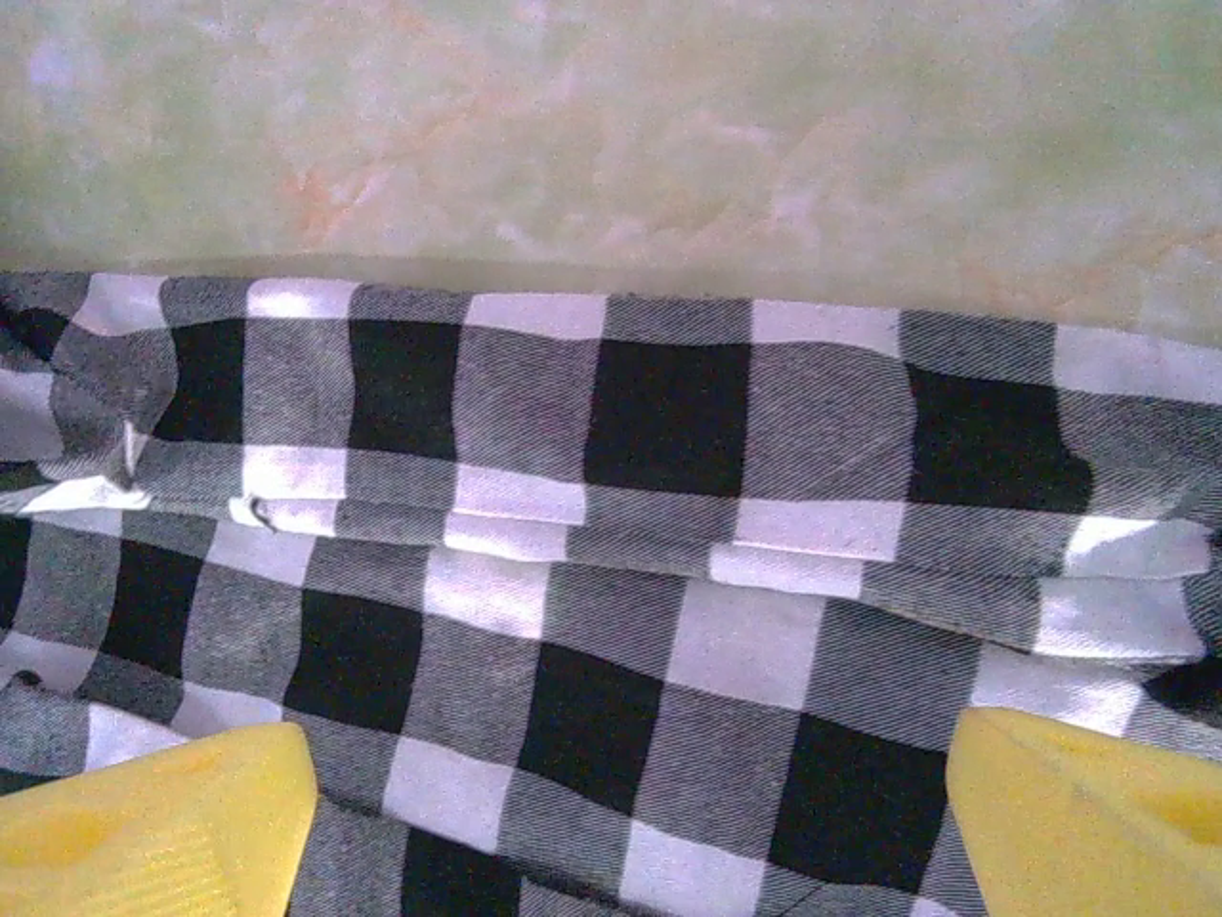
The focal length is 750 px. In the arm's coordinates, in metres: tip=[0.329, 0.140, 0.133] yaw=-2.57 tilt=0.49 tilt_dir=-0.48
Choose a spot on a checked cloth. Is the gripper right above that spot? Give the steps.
Checked cloth: pixel (631, 574)
Where the gripper would land: (734, 589)
Offset right in the picture ≈ -0.028 m
Offset up in the picture ≈ 0.004 m
Picture right, in the arm's axes = (cos(yaw), sin(yaw)) = (cos(-2.57), sin(-2.57)) = (-0.841, -0.541)
Picture up, in the arm's axes = (-sin(yaw), cos(yaw)) = (0.541, -0.841)
Move = offset right × picture right + offset up × picture up = -0.028 × (-0.841, -0.541) + 0.004 × (0.541, -0.841) = (0.026, 0.012) m
Goal = tip + move = (0.329, 0.140) + (0.026, 0.012) = (0.355, 0.152) m
Distance to move = √(0.026² + 0.012²) = 0.029 m
Lined up (within 0.02 m)? 0.029 ≥ 0.02, so no
